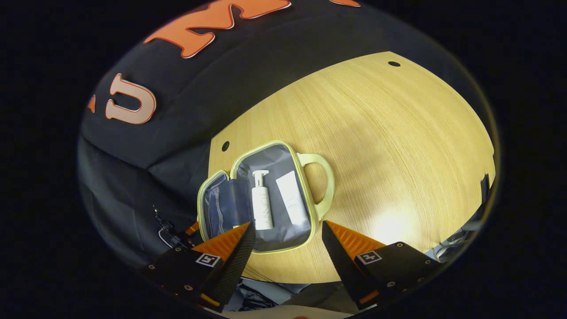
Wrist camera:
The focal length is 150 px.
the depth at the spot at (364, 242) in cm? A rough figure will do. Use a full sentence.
The z-distance from the camera to the spot at (364, 242) is 9cm.
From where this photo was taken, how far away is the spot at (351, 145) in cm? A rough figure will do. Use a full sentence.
Looking through the camera, the spot at (351, 145) is about 32cm away.
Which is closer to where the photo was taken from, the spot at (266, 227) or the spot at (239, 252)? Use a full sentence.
For the spot at (266, 227) versus the spot at (239, 252), closer to the camera is the spot at (239, 252).
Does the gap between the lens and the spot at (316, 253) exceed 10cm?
yes
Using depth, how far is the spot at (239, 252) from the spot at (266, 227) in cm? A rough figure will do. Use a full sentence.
The spot at (266, 227) lies at a distance from the spot at (239, 252) of about 23cm.
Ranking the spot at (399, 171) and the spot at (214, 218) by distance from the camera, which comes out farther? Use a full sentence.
Measured from the camera, the farther of the spot at (399, 171) and the spot at (214, 218) is the spot at (214, 218).
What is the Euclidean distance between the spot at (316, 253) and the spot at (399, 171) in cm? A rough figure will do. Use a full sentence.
The segment joining the spot at (316, 253) and the spot at (399, 171) has a length of 29cm.
